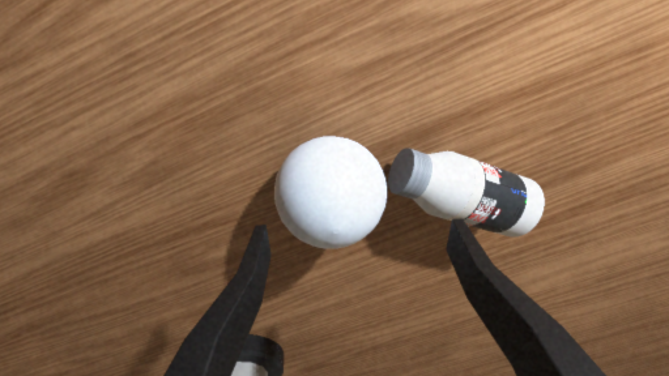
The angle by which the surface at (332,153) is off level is 77°.
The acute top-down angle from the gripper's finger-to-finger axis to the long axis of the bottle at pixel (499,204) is 24°.
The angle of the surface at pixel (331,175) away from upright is 38°.
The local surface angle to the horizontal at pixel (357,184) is 48°.
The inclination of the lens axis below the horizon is 53°.
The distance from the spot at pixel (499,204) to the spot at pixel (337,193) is 0.11 metres.
